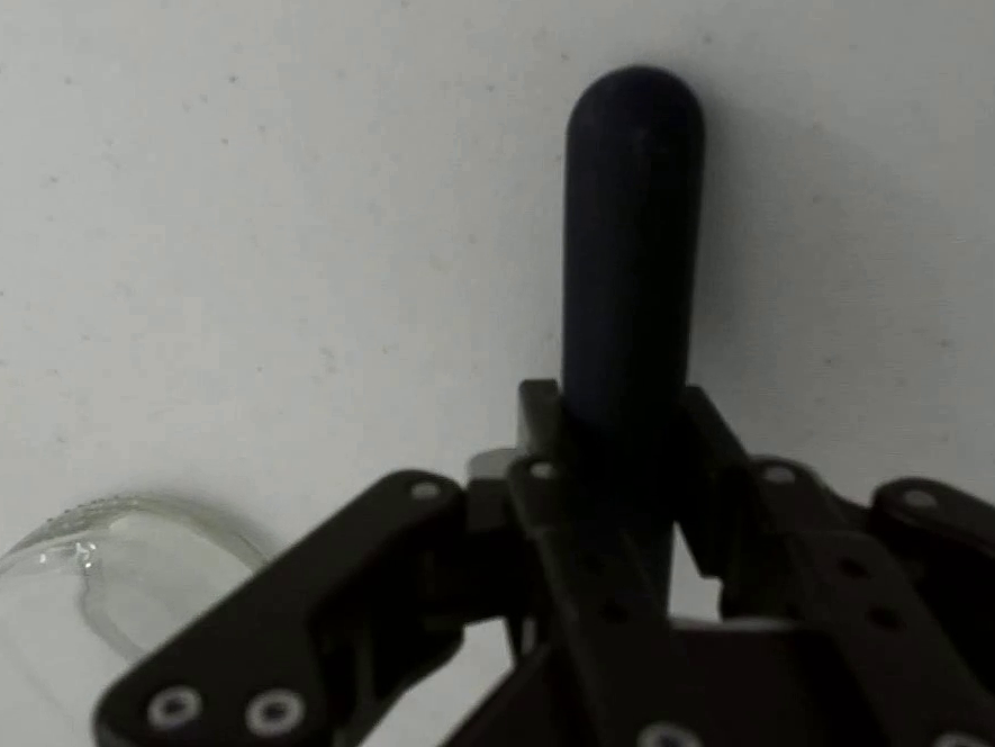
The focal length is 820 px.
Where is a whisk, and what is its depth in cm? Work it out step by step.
Position in the image: (632, 241)
Opposite edges: (615, 447), (640, 67)
Apparent size = √((640 − 615)² + (447 − 67)²) = 381 px
True size ≈ 6.7 cm
Distance from the camera = focal length × true size ÷ apparent size = 820 × 6.7 ÷ 381 = 14.4 cm
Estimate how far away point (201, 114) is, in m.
0.172
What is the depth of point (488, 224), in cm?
16.9
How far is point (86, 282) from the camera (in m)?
0.199
